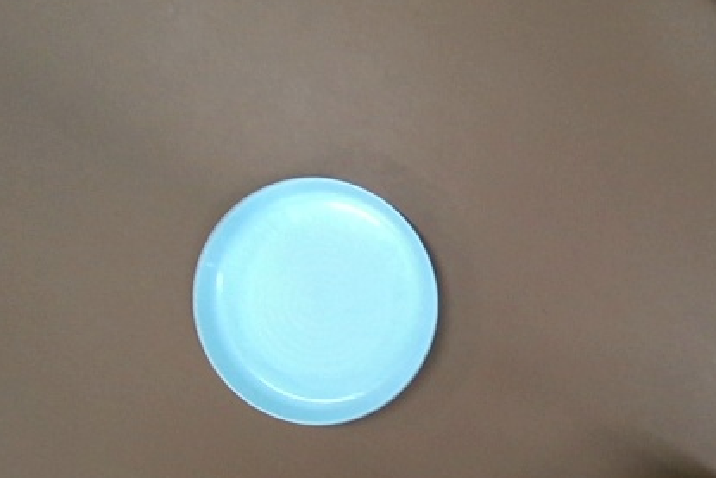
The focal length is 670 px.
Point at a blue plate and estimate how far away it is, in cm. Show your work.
Location: (314, 282)
Endpoints: (315, 178), (315, 423)
Apparent span = 423 - 178 = 245 px
Real span ≈ 18.6 cm
Depth = focal length × real span / apparent span = 670 × 18.6 / 245 = 50.9 cm
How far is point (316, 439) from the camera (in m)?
0.525
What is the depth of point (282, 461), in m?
0.528
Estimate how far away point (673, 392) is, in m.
0.507
